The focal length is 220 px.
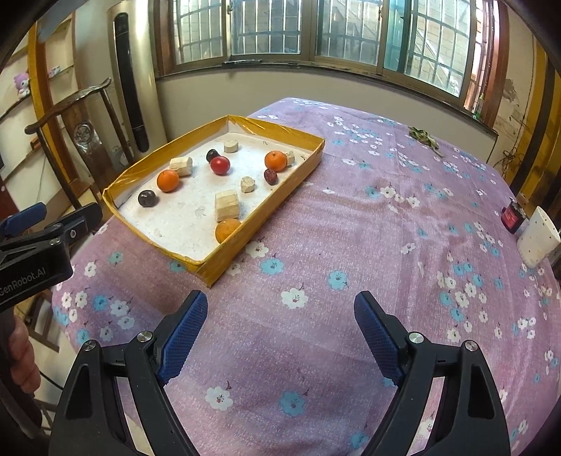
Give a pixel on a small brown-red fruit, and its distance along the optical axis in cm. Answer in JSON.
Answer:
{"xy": [271, 175], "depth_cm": 31.0}

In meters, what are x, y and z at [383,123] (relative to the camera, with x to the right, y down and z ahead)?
(0.339, -0.360, 0.575)

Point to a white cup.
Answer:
[538, 239]

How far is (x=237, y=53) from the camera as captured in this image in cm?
123.3

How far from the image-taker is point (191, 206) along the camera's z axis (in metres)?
0.28

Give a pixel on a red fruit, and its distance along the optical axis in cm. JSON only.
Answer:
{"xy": [220, 165], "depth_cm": 31.5}

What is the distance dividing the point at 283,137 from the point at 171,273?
1.049ft

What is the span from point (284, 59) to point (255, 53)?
0.990 ft

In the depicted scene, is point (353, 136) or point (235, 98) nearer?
point (353, 136)

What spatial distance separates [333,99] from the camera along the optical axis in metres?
1.14

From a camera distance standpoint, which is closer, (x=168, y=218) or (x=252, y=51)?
(x=168, y=218)

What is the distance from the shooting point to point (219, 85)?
4.274ft

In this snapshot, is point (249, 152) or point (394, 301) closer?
point (394, 301)

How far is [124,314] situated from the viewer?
17.1cm

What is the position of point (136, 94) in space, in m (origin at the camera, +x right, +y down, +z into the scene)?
(-1.115, -1.098, 1.151)

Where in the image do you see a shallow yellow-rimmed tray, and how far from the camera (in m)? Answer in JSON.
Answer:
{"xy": [116, 182], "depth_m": 0.248}

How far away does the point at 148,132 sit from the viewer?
4.764 ft

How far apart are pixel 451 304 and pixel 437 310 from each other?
27 mm

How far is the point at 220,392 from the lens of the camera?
0.444 feet

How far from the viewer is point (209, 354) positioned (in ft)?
0.52

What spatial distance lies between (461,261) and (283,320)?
0.27 meters
